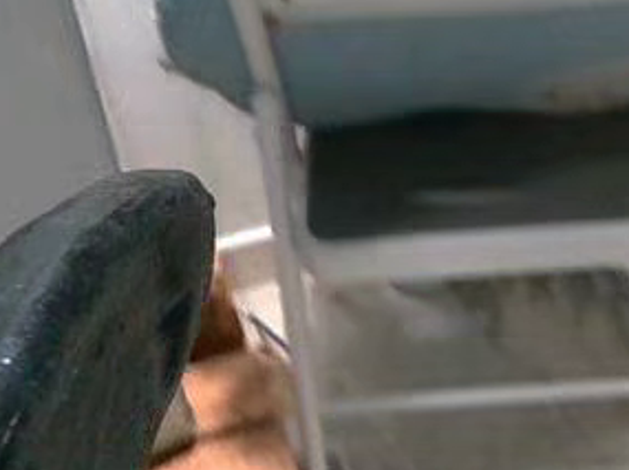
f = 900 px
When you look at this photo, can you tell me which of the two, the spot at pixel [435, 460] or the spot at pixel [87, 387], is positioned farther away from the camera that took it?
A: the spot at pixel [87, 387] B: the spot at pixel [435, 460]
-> B
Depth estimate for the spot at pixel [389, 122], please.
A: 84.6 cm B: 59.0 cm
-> A
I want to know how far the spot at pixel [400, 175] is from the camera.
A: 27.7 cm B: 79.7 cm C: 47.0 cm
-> B
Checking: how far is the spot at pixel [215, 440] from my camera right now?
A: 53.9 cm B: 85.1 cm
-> B
